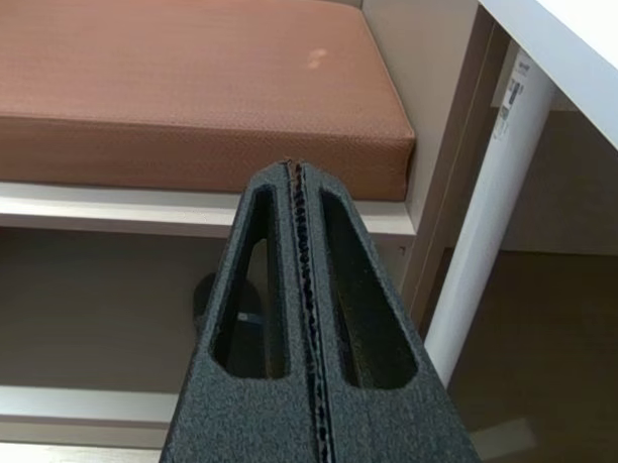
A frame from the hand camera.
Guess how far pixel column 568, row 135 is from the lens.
122.1 centimetres
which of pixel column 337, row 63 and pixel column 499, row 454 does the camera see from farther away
pixel column 499, row 454
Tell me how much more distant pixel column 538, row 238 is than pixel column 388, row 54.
51.7 centimetres
